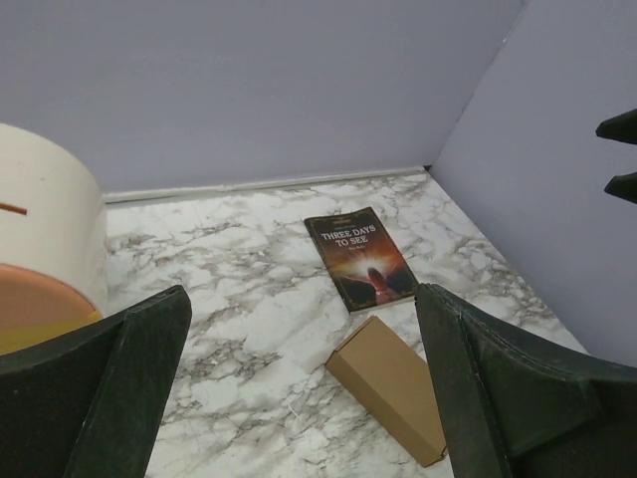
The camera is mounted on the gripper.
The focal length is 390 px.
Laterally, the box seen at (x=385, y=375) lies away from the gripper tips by 0.091 metres right.
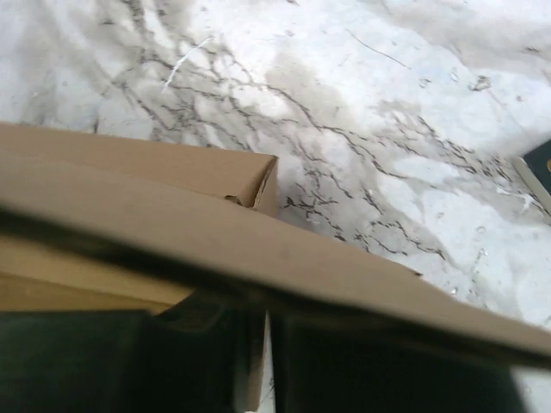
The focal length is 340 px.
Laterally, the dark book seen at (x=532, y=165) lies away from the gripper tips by 0.116 metres right.
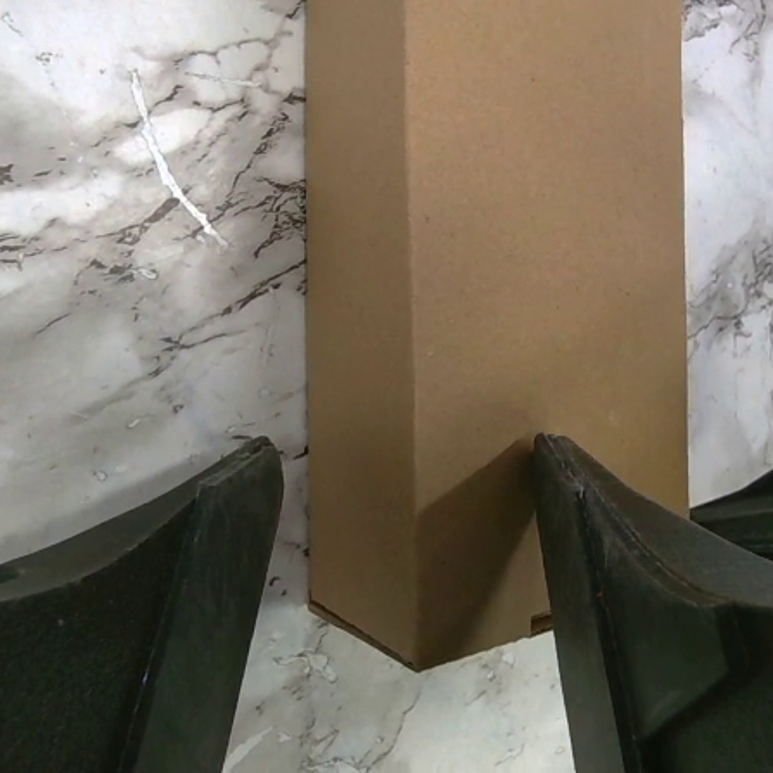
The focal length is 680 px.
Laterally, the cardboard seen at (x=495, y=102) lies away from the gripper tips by 0.020 metres right.
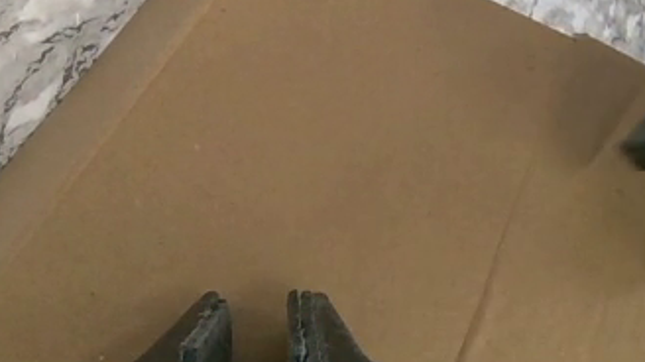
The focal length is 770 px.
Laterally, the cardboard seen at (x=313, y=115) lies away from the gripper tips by 0.012 metres right.
